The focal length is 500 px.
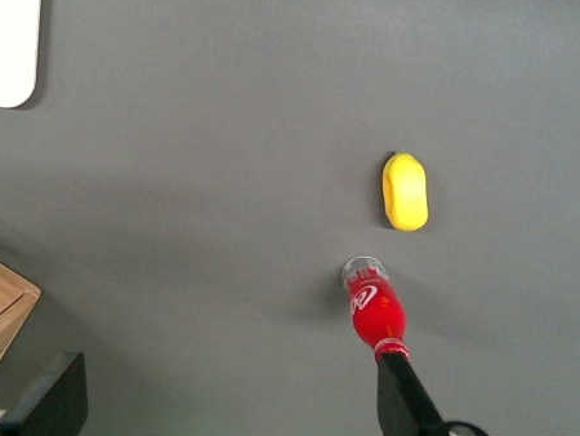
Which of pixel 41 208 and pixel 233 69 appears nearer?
pixel 233 69

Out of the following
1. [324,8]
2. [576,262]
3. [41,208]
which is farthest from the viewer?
[576,262]

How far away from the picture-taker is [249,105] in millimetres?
541

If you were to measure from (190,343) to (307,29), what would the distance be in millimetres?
401

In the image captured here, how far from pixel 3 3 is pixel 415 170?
47.3 centimetres

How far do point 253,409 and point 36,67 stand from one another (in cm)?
49.3

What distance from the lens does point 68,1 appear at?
1.642ft

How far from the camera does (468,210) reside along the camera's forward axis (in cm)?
58.8

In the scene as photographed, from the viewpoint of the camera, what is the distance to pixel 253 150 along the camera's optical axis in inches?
21.90

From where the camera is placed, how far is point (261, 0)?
50.9 cm

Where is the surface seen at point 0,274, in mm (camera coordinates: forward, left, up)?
(568, 343, -67)

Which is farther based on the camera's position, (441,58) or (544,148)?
(544,148)

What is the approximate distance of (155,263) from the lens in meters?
0.59

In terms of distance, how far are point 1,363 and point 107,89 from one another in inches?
15.13

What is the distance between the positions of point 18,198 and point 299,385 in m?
0.41

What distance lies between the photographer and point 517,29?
1.738ft

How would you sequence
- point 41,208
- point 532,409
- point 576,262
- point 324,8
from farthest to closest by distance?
point 532,409 > point 576,262 > point 41,208 > point 324,8

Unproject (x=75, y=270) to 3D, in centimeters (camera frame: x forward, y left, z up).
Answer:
(59.1, 26.1, -6.4)

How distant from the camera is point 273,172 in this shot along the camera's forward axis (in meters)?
0.56

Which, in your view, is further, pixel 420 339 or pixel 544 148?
pixel 420 339

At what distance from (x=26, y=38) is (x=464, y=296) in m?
0.58

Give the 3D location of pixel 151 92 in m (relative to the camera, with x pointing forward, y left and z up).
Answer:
(0.532, 0.153, 0.139)

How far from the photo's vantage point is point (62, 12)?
503mm
